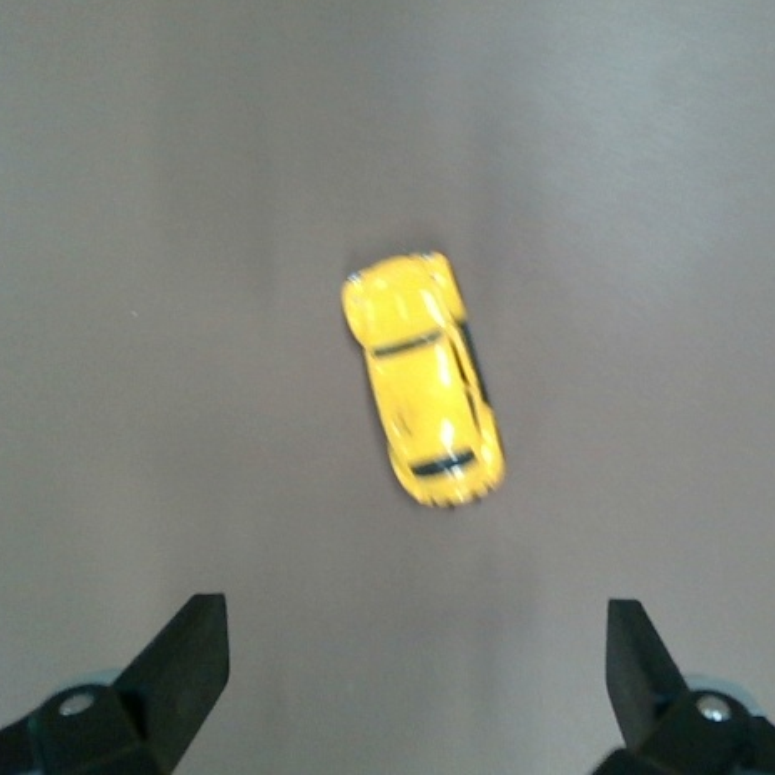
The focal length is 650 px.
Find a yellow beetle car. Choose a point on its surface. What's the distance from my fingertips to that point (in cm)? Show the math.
Where the fingertips would meet: pixel (422, 612), depth ≈ 16.4 cm
Yellow beetle car: pixel (403, 306), depth ≈ 25.0 cm
Ahead = object depth - fingertip depth = 25.0 - 16.4 = 8.6 cm
Right of the fingertips ≈ -1.3 cm
Down from the fingertips ≈ -8.7 cm
Distance = √(ahead² + right² + down²) = √(8.6² + (-1.3)² + (-8.7)²) = 12.3 cm
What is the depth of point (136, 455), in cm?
29.1
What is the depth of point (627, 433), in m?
0.28
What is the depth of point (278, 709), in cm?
29.5
